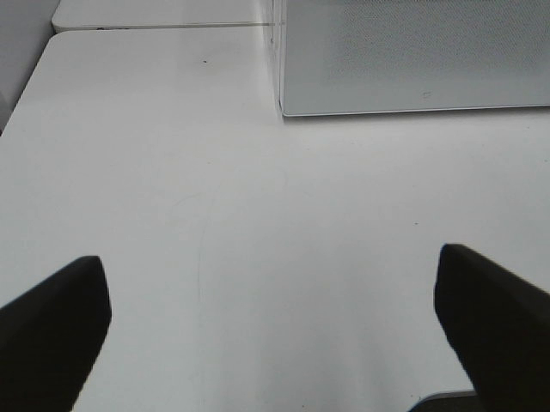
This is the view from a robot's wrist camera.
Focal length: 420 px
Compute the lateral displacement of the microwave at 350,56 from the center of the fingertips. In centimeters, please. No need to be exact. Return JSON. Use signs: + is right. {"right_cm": 9}
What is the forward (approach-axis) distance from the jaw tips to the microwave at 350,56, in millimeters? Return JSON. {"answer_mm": 392}
